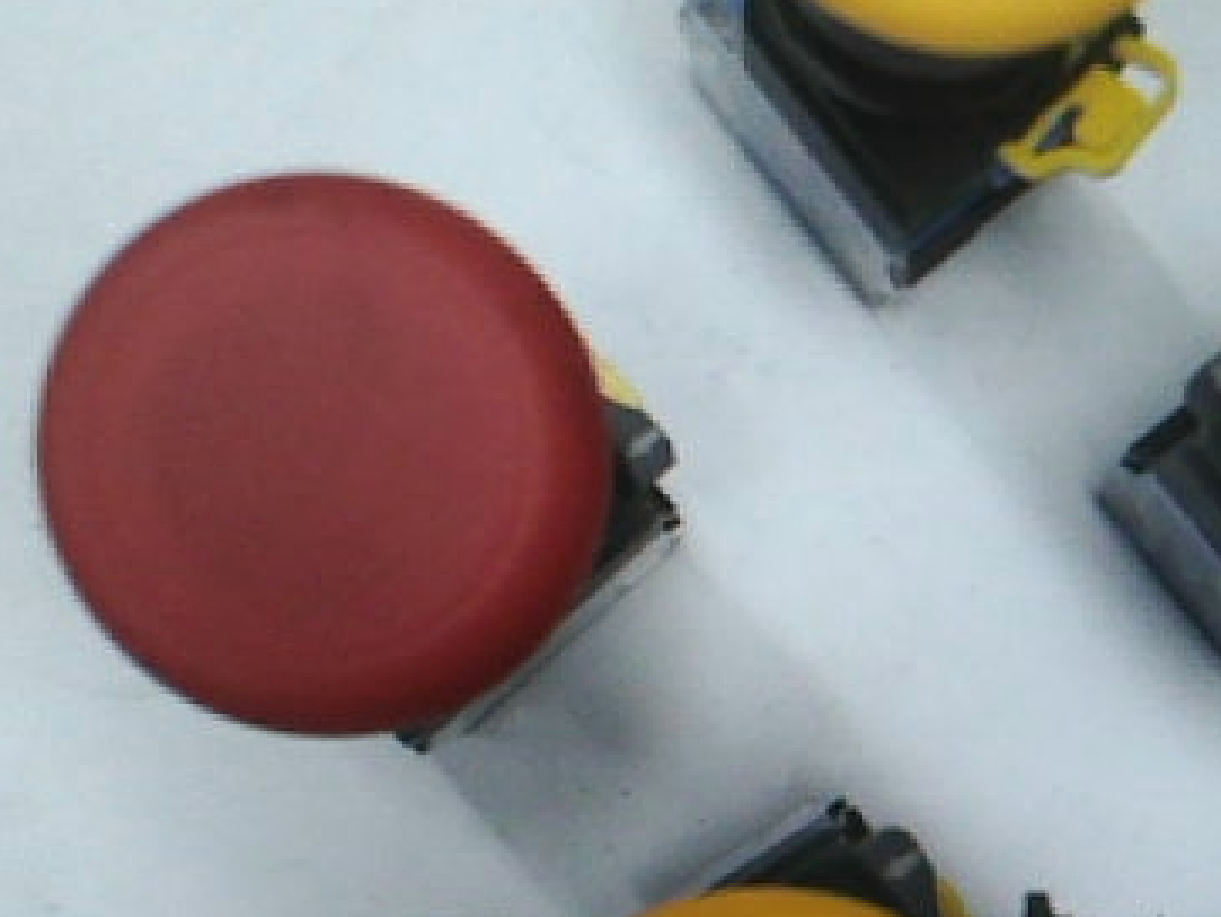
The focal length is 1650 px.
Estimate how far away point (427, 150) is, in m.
0.186
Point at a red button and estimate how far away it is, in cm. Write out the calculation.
Pixel: (329, 451)
Endpoints: (42, 455), (607, 455)
Apparent span = 607 - 42 = 565 px
Actual span ≈ 3.7 cm
Depth = focal length × actual span / apparent span = 1650 × 3.7 / 565 = 10.8 cm
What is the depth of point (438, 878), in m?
0.185
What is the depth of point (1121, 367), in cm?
18.7
